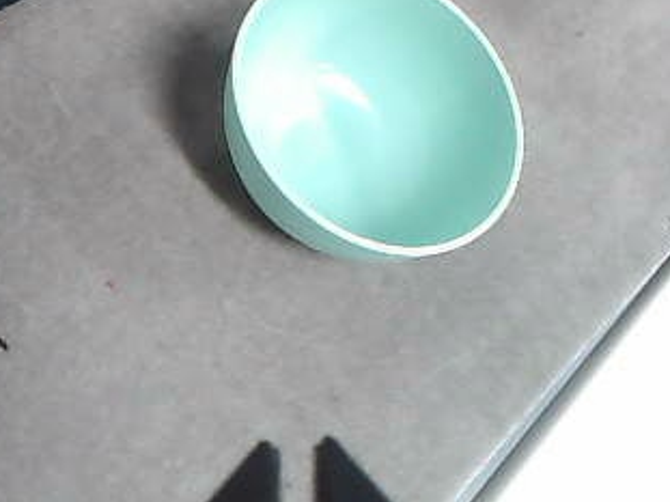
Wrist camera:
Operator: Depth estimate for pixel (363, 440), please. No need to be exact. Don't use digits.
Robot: Thirty-seven centimetres.
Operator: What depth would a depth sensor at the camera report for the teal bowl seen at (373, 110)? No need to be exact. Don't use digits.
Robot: Forty-two centimetres.
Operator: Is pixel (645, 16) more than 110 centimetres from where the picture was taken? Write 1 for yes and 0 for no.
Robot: 0
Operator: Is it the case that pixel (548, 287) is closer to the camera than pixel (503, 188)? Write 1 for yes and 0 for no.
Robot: 0
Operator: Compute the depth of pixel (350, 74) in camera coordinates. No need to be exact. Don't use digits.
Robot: Forty-two centimetres.
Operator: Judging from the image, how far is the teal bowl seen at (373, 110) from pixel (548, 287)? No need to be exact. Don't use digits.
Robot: Eleven centimetres.
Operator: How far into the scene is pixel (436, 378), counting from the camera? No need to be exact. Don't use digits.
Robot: Forty centimetres.
